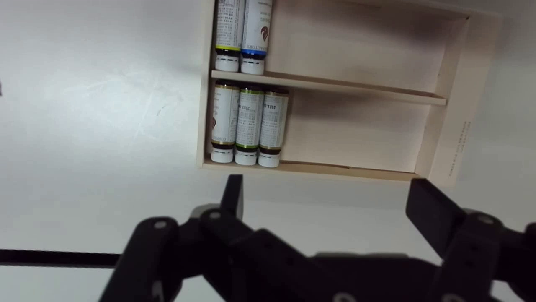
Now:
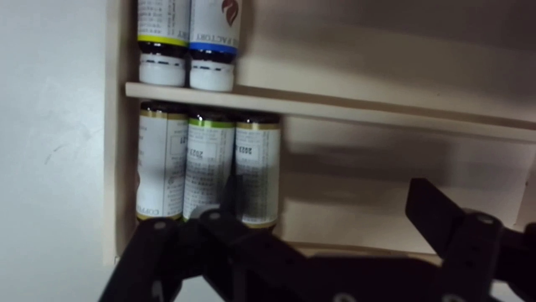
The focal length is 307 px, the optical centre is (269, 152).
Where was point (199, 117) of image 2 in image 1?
[246, 88]
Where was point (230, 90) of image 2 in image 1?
[262, 74]
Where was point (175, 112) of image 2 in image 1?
[234, 86]
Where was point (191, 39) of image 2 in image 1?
[243, 47]
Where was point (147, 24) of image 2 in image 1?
[223, 40]
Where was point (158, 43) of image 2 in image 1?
[226, 50]
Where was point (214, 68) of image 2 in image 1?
[255, 63]
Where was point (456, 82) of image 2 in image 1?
[383, 69]
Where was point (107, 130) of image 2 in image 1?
[201, 95]
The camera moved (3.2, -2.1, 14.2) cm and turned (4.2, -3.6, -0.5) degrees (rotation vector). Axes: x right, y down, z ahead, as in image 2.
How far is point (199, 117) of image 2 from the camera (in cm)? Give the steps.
Match in image 1: (246, 88)
Lens distortion: small
Corrected for the turn = (246, 88) rotated by (-4.2, 3.6, 0.5) degrees = (266, 111)
Disparity in x = 266 - 199 = 67 px
Pixels from centre = 266 - 269 = -3 px
Depth = (focal length × move right - pixels from centre × move ahead) / disparity = (307 × 3.2 - (-3) × 14.2) / 67 = (982.4 - (-42.6)) / 67 = 1025 / 67 = 15.3 cm
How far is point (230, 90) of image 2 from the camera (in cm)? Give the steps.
Match in image 1: (262, 74)
Lens distortion: small
Corrected for the turn = (262, 74) rotated by (-4.2, 3.6, 0.5) degrees = (282, 98)
Disparity in x = 282 - 230 = 52 px
Pixels from centre = 282 - 269 = 13 px
Depth = (focal length × move right - pixels from centre × move ahead) / disparity = (307 × 3.2 - 13 × 14.2) / 52 = (982.4 - 184.6) / 52 = 797.8 / 52 = 15.3 cm
